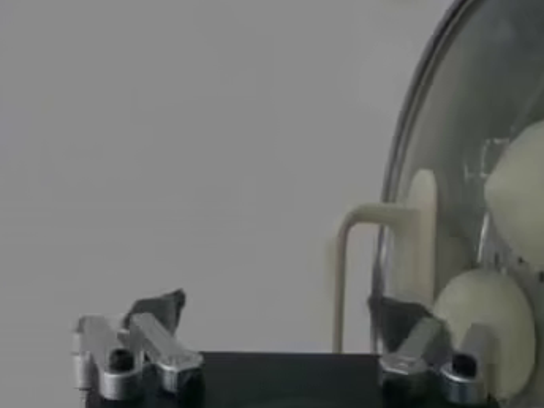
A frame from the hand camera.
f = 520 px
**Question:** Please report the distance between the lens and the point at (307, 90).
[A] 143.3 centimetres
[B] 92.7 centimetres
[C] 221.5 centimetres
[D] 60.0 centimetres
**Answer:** D

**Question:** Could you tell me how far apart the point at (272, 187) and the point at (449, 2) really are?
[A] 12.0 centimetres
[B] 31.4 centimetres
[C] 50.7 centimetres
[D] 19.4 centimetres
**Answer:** B

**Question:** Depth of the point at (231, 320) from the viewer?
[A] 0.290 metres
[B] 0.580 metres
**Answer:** B

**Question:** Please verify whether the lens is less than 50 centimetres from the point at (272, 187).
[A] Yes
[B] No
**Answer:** B

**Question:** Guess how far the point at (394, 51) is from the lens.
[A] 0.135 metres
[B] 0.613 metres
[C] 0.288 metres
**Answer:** B

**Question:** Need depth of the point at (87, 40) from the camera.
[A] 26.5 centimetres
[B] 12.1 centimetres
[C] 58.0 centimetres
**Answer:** C

